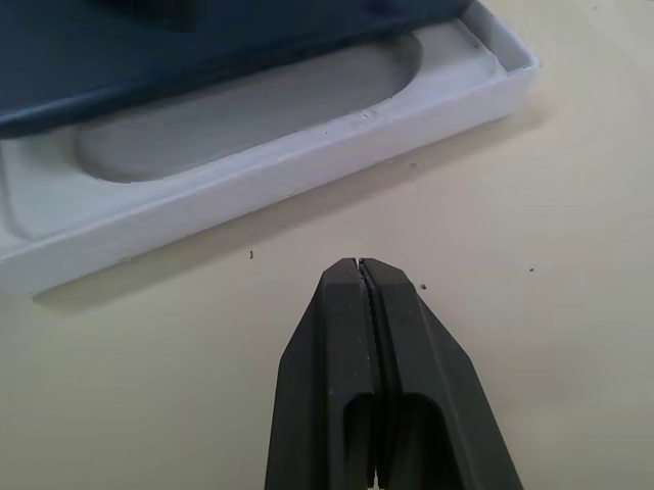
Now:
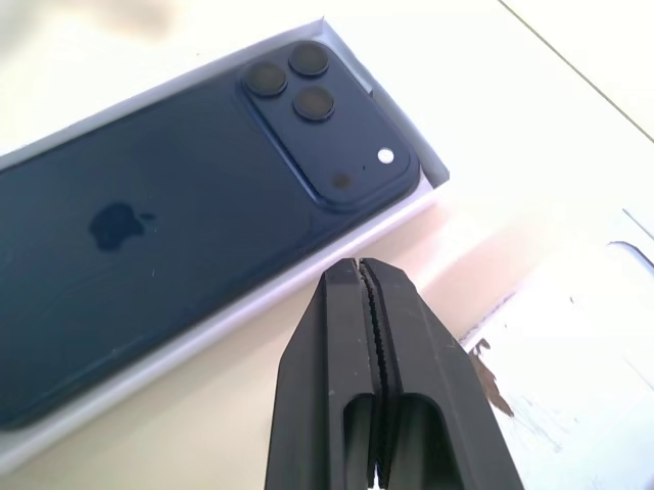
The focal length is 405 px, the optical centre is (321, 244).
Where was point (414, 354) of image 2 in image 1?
on the gripper
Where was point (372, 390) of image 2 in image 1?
on the gripper
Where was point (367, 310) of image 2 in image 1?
on the gripper
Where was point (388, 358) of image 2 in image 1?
on the gripper
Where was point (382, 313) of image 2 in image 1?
on the gripper
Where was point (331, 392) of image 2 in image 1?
on the gripper
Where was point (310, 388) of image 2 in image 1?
on the gripper
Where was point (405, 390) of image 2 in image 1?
on the gripper
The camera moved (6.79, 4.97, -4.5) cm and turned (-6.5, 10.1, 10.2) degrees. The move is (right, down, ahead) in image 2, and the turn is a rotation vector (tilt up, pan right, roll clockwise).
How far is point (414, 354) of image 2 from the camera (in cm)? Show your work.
Match in image 1: it moves with the camera, so can't triangulate
Depth ~ 6.3 cm
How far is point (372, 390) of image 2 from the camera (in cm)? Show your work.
Match in image 1: it moves with the camera, so can't triangulate
Depth ~ 5.8 cm
